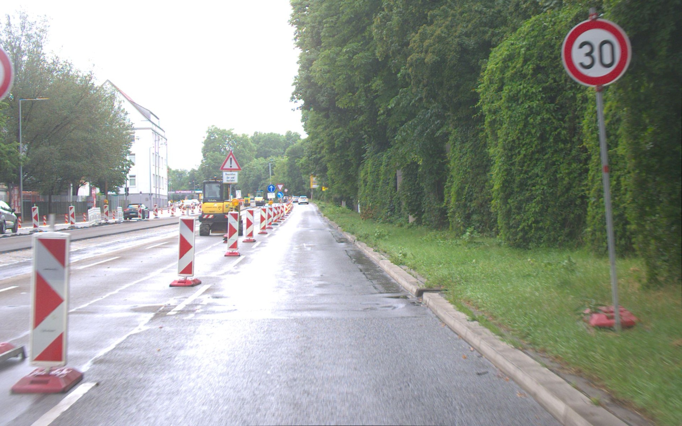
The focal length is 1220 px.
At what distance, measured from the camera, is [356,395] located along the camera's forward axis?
9.65 meters

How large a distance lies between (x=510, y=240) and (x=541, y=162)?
22.0ft

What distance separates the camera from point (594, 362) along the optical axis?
30.3 ft

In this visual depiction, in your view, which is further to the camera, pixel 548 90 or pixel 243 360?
pixel 548 90

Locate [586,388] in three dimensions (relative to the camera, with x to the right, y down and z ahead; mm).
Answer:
(1825, 1314, 8955)

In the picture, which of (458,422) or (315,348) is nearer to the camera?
(458,422)

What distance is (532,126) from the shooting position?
26.2 meters

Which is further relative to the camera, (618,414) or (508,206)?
(508,206)

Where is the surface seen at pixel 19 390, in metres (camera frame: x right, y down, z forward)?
(-2.56, 1.45, 9.78)

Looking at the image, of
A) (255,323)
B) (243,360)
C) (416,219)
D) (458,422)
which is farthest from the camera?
(416,219)

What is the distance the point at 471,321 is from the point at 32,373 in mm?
5977

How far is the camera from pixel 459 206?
38174 mm

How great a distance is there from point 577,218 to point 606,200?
3611 mm

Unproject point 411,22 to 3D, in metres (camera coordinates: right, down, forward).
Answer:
(2.19, -5.61, 36.82)

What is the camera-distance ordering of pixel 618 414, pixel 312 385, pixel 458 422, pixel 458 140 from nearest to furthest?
pixel 618 414
pixel 458 422
pixel 312 385
pixel 458 140

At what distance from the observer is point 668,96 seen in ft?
48.5

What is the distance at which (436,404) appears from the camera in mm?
9201

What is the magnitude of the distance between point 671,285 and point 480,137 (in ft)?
62.3

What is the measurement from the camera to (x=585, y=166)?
25.5m

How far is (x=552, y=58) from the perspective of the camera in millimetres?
26039

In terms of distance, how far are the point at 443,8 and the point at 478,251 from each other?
43.6 ft

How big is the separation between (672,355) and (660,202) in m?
5.75

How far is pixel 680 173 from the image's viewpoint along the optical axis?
49.0 ft
